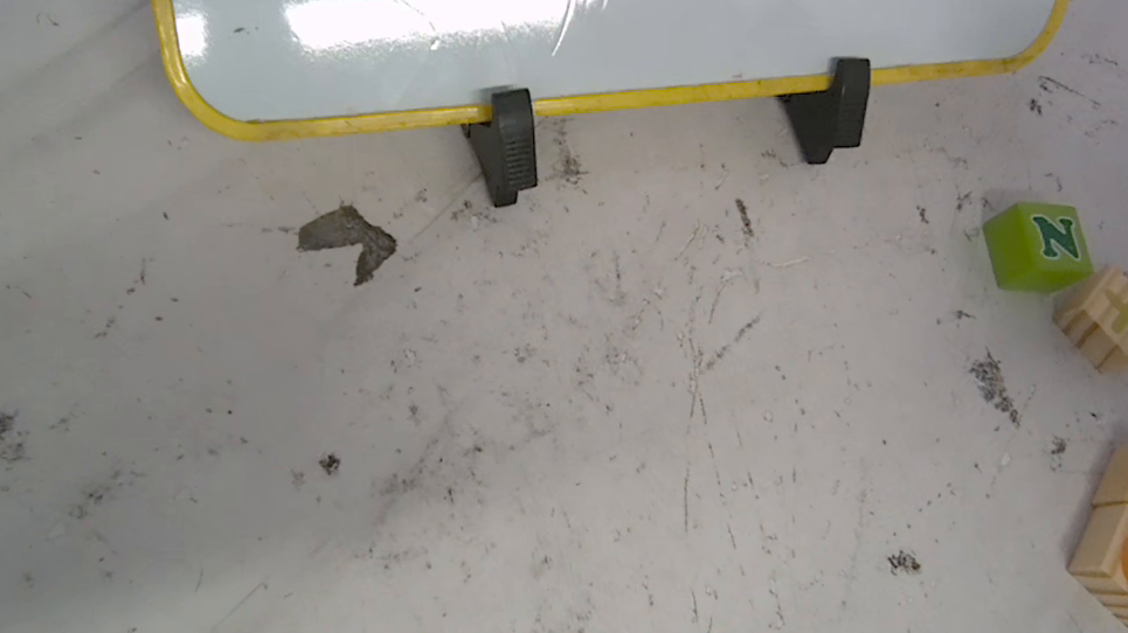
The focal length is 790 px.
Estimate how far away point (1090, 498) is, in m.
0.31
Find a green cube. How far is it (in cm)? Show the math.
Position in the image: (1039, 254)
Endpoints: (1025, 202), (1049, 291)
Size in pixels = sqrt((1049 - 1025)^2 + (291 - 202)^2) = 92 px
Physical size ≈ 3.5 cm
Depth = focal length * physical size / size in pixels = 790 * 3.5 / 92 = 30.1 cm
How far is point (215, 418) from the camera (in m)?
0.24
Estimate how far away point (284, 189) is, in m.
0.27
